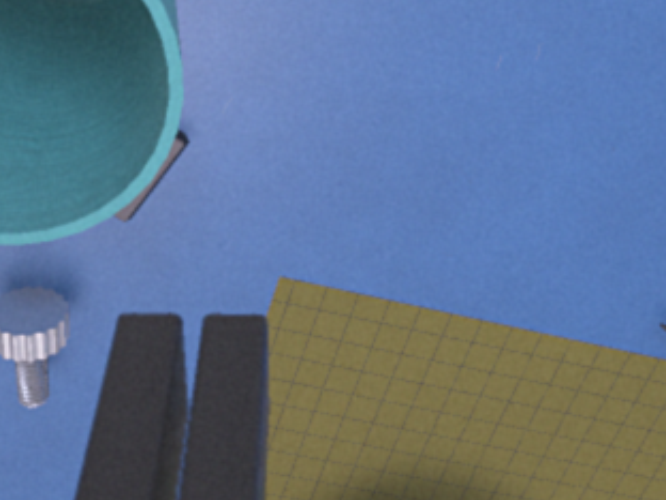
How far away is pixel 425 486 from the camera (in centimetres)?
46.9

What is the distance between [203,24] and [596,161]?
0.145m

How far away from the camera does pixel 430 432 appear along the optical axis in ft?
1.482

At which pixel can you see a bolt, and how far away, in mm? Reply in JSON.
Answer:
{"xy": [28, 336], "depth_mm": 379}

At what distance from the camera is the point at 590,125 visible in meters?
0.374

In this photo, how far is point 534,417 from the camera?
45.0 cm

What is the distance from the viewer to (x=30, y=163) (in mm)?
274

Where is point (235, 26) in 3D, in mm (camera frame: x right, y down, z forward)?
(-31, -72, 347)

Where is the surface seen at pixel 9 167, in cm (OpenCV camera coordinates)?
(-8.2, -2.1, 27.2)

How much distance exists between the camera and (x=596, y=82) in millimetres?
365

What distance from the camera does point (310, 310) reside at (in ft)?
1.357

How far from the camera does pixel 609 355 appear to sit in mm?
433
